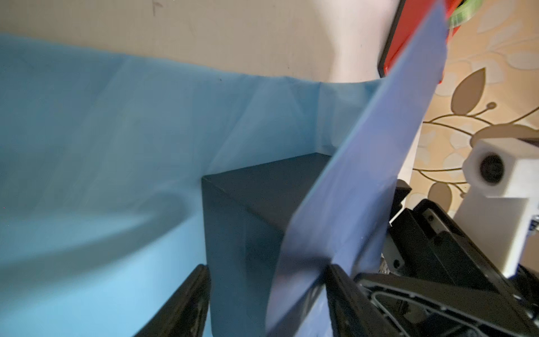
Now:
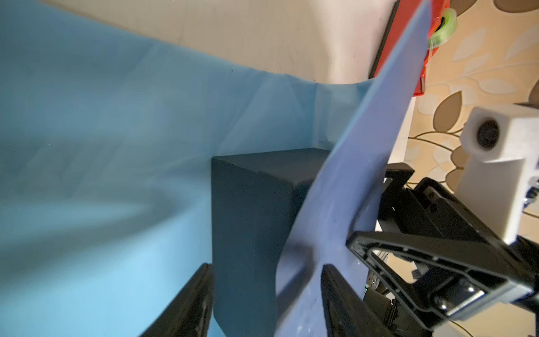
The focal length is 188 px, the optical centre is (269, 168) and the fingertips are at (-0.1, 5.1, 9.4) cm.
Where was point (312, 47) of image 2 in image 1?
[313, 43]
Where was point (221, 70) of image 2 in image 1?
[207, 80]
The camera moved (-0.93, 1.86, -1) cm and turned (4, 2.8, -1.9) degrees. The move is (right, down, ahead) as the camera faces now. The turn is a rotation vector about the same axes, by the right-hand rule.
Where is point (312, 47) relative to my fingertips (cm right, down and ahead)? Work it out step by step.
Same point in image 1: (313, 43)
Lens distortion: small, but non-square pixels can throw off triangulation
Depth ≈ 18.3 cm
Right of the camera ≈ 4.2 cm
Down from the camera ≈ -11.0 cm
From the fingertips = (right, down, depth) - fingertips = (4.2, -11.0, 18.3) - (-0.1, 5.1, 9.4) = (4.3, -16.1, 8.9) cm
Between the fingers? no
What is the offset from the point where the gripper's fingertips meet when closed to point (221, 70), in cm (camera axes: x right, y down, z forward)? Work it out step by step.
Same point in image 1: (207, 80)
Lens distortion: small
With the camera's turn undone = (207, 80) rotated by (-4, -2.8, 1.9) degrees = (201, 92)
Shift in y = 92 - 70 = 22 px
Pixels from centre = 92 - 168 = -76 px
Depth = (focal length * move down - pixels from centre * move ahead) / shift = (188 * 1.86 - (-76) * (-1)) / 22 = (349.68 - 76) / 22 = 273.68 / 22 = 12.4 cm
Right of the camera ≈ -3.2 cm
Down from the camera ≈ -6.1 cm
From the fingertips = (right, down, depth) - fingertips = (-3.2, -6.1, 12.4) - (-0.1, 5.1, 9.4) = (-3.1, -11.2, 3.0) cm
Between the fingers? no
